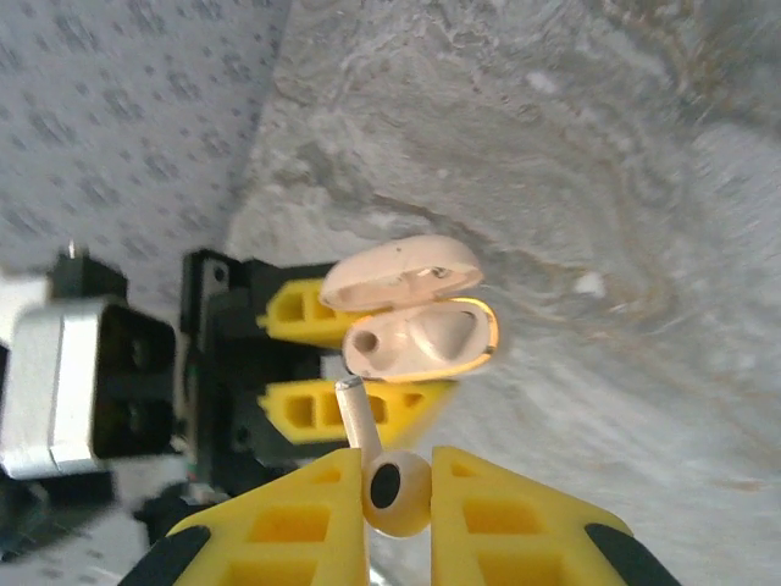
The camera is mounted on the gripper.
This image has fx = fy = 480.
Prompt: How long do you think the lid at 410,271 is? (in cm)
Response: Approx. 5 centimeters

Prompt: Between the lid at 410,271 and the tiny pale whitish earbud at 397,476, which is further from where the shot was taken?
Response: The lid

